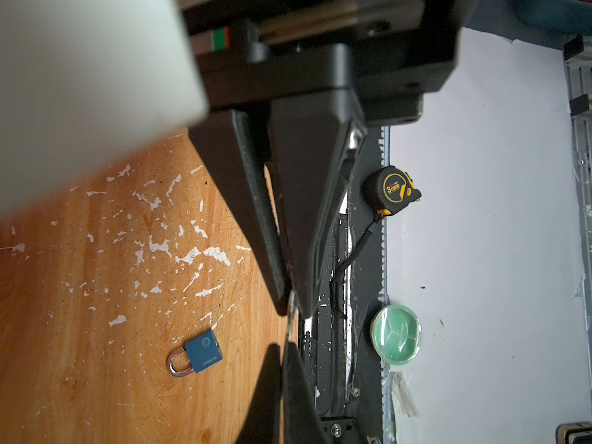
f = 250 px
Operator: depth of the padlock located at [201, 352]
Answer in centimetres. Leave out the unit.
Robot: 30.6
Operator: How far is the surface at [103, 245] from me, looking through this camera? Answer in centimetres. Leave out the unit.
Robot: 29.8
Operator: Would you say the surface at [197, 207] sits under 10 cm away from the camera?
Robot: no
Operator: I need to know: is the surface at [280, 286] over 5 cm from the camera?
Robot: yes
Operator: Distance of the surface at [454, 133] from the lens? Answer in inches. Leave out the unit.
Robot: 16.9
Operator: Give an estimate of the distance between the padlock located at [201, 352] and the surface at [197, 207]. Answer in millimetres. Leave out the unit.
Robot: 172
